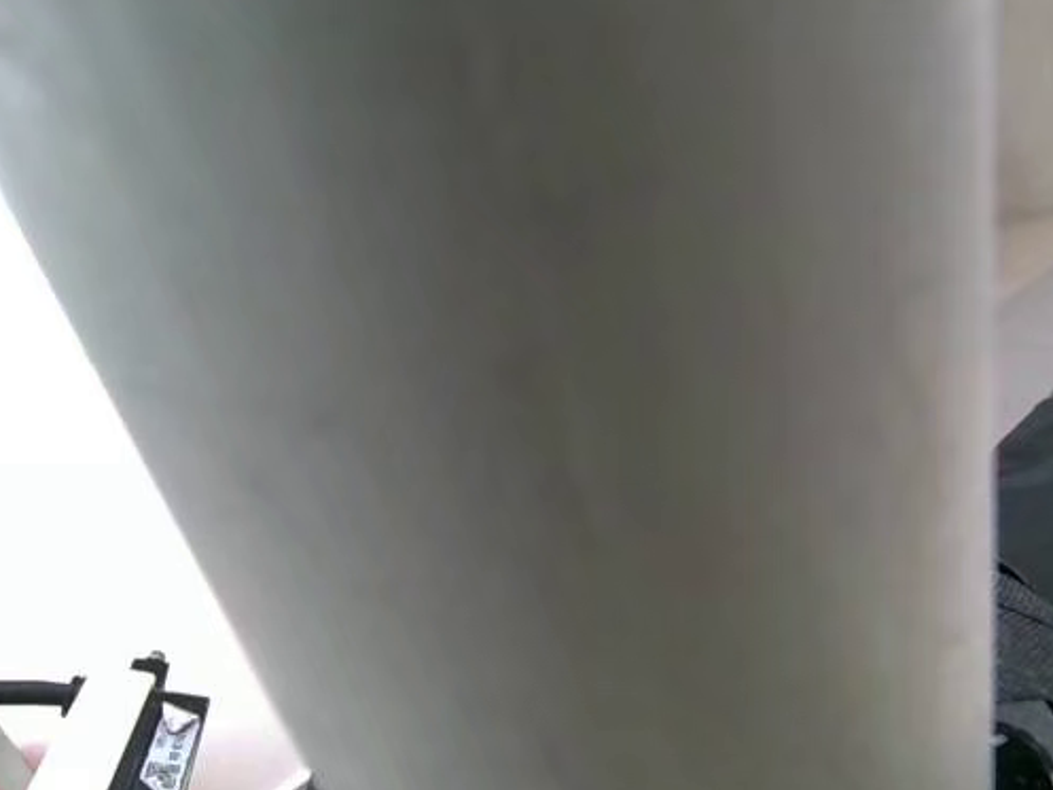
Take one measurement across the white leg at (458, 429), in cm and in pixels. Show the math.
Physical size ≈ 5.4 cm
Opposite edges: (130, 429), (990, 429)
Size in pixels = 990 - 130 = 860 px
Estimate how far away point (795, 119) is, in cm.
4.1
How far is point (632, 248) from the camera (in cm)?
4.1
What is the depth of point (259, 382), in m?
0.047
